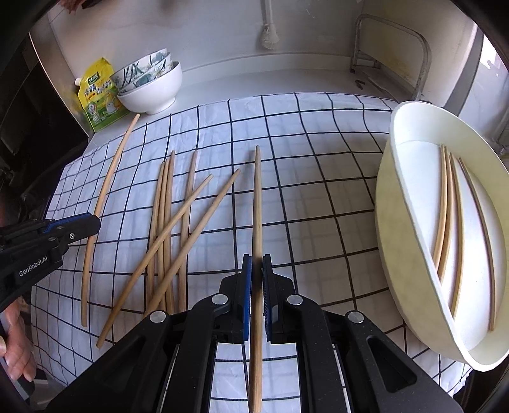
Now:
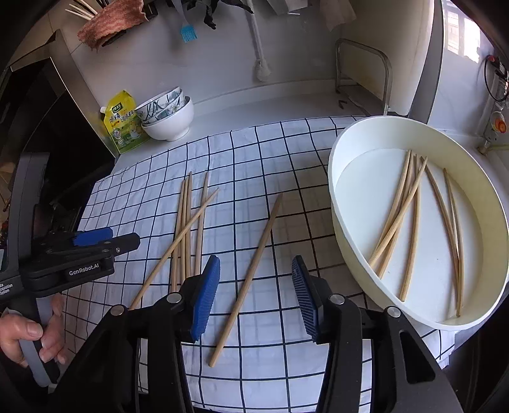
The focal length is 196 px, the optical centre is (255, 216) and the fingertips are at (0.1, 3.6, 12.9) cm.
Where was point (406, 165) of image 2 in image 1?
[444, 165]
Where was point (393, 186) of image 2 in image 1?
[437, 189]
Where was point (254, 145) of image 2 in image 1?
[260, 119]
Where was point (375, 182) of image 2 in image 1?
[419, 182]
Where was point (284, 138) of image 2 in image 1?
[299, 114]
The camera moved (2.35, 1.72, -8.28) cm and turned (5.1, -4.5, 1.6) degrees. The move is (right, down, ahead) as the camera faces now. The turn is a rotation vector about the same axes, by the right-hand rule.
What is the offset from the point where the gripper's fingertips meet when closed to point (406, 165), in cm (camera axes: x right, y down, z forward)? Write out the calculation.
Same point in image 1: (444, 165)
Lens distortion: too large to triangulate
Estimated depth ≈ 21.7 cm
Right of the camera ≈ 22.2 cm
Down from the camera ≈ -7.5 cm
Offset = (right, down, depth) − fingertips = (22.2, -7.5, 21.7) − (0.1, 3.6, 12.9) = (22.1, -11.1, 8.8) cm
If I closed now, would that point be between the fingertips? no
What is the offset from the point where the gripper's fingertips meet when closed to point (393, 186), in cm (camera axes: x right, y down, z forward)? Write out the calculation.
Same point in image 1: (437, 189)
Lens distortion: too large to triangulate
Estimated depth ≈ 21.1 cm
Right of the camera ≈ 18.5 cm
Down from the camera ≈ -4.0 cm
Offset = (right, down, depth) − fingertips = (18.5, -4.0, 21.1) − (0.1, 3.6, 12.9) = (18.4, -7.6, 8.2) cm
If I closed now, would that point be between the fingertips? no
